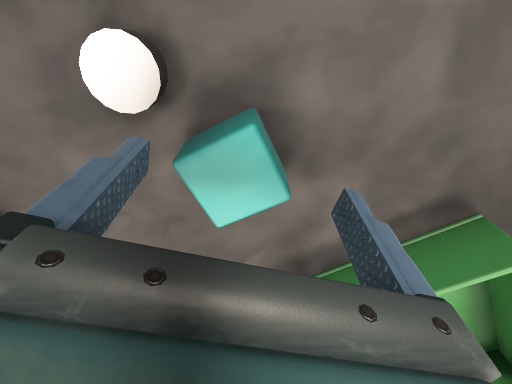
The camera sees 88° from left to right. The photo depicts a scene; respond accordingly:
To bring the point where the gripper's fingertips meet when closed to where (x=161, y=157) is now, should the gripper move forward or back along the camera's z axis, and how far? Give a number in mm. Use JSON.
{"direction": "forward", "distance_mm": 22}

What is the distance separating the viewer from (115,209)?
111 mm

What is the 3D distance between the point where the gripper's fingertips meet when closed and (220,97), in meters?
0.05

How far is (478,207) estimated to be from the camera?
19.8 centimetres

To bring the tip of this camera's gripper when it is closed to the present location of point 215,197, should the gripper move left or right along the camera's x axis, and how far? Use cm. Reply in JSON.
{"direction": "left", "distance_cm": 1.8}

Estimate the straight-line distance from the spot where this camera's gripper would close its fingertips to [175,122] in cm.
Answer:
5.8

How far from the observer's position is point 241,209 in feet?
0.51

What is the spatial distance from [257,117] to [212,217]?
6.3 cm

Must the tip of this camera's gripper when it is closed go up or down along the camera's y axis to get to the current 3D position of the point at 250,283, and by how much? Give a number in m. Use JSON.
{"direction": "down", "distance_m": 0.028}

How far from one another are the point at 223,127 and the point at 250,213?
51mm

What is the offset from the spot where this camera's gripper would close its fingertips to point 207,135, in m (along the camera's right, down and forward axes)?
(-0.023, -0.025, -0.003)

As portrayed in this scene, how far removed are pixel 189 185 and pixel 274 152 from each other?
5.3 cm

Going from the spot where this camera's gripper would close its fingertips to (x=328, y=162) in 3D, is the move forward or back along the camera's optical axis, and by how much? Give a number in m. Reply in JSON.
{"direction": "forward", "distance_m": 0.025}

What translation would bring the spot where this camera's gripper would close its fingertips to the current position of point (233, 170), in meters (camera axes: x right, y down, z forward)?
(-0.008, -0.004, -0.012)

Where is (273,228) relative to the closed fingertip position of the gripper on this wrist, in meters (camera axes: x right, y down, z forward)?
(0.018, 0.035, 0.054)

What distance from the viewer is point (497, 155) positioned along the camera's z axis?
176mm

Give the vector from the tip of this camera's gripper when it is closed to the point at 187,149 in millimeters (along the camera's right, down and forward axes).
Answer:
(-33, -16, -8)

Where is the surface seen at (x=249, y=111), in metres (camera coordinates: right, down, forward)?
(-0.004, -0.046, 0.150)

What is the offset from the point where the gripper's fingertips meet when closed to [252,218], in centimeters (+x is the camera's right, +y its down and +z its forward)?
(0.2, 2.7, 4.8)

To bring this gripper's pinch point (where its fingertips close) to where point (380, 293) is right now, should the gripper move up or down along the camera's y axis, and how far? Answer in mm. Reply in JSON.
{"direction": "down", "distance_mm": 34}
